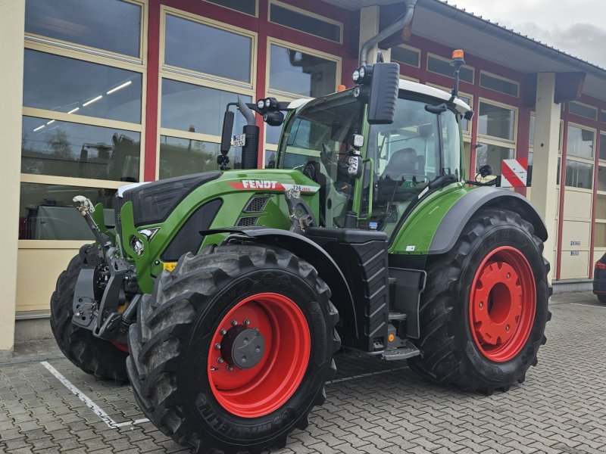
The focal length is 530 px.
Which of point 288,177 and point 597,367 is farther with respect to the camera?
point 597,367

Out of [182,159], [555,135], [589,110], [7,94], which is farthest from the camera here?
[589,110]

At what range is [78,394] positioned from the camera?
4094 mm

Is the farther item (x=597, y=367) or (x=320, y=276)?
(x=597, y=367)

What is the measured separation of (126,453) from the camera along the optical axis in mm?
3000

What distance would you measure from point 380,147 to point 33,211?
13.8ft

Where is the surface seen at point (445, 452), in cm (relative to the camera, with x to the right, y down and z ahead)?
(83, 131, 311)

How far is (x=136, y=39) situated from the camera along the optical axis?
6809mm

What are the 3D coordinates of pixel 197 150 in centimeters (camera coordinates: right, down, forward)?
(-145, -106, 734)

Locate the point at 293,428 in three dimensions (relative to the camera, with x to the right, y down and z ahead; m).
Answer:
(-0.06, 1.18, 3.12)

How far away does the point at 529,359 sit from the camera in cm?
455

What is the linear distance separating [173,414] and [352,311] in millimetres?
1432

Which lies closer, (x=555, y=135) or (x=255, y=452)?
(x=255, y=452)

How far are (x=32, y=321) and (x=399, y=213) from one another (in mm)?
4293

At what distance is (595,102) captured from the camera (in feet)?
44.8

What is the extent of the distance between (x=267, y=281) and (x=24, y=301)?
4206 mm

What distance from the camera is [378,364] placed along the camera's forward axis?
514 centimetres

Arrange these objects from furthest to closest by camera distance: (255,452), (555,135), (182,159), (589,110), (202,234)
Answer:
1. (589,110)
2. (555,135)
3. (182,159)
4. (202,234)
5. (255,452)

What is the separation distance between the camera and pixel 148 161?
22.5ft

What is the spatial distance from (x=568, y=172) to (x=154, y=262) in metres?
12.3

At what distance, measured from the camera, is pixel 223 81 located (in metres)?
7.53

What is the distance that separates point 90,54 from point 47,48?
481 mm

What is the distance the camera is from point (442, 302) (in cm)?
401
